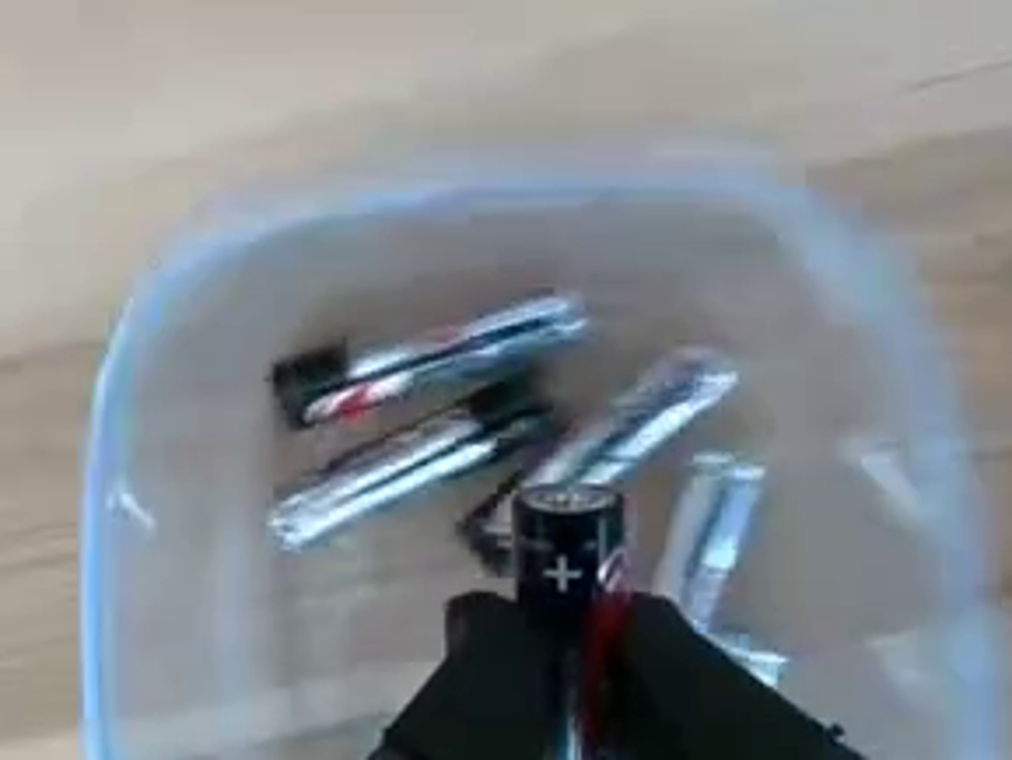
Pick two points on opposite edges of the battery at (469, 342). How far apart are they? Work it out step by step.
True size ~ 4.6 cm
Edges: (278, 398), (584, 310)
Apparent size = sqrt((584 - 278)**2 + (398 - 310)**2) = 318 px
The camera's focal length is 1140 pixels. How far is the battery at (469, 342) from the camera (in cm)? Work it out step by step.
Depth = focal length * true size / apparent size = 1140 * 4.6 / 318 = 16.5 cm
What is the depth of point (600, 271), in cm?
16.2
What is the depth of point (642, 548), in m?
0.166
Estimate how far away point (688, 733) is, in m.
0.076
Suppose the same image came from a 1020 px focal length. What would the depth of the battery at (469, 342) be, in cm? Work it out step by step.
Depth = focal length * true size / apparent size = 1020 * 4.6 / 318 = 14.8 cm
